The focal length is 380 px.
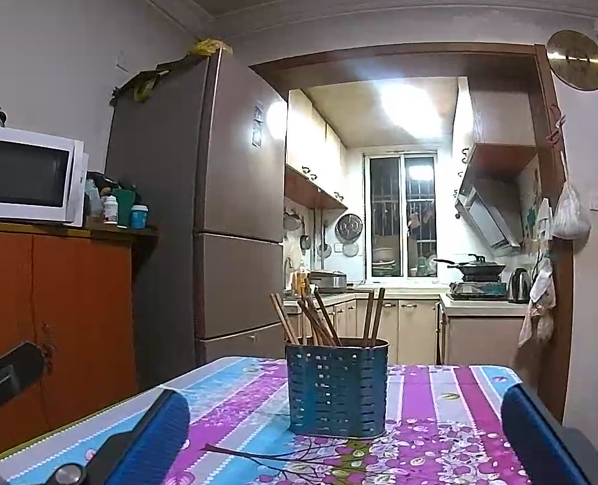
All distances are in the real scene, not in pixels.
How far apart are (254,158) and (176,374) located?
86.6 centimetres

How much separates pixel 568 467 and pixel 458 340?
189.9 centimetres

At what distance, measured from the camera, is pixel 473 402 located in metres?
0.597

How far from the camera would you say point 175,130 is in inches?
52.41

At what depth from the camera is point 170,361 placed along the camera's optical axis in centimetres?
123.8

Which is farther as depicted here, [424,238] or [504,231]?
[424,238]

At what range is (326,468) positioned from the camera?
408 mm

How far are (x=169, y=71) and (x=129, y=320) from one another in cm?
98.1

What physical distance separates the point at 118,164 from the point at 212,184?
21.41 inches

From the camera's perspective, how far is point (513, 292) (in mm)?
1947

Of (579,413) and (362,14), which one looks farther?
(362,14)

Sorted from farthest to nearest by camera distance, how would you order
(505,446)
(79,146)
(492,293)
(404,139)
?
(404,139) > (492,293) > (79,146) > (505,446)

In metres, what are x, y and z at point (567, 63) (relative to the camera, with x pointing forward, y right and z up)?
(1.407, 1.296, 0.965)

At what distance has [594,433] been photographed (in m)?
1.220

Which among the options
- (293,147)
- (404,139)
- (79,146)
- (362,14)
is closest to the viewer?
(79,146)

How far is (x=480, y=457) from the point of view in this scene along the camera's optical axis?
392 mm

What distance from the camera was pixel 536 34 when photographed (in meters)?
1.483

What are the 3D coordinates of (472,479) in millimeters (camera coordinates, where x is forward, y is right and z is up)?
(342, 195, -271)

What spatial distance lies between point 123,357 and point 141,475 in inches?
48.70

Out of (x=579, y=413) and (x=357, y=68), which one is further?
(x=357, y=68)

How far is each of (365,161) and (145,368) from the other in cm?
334.1

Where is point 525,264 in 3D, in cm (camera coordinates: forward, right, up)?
(213.0, 144.4, -10.9)

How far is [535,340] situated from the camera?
162.8 centimetres
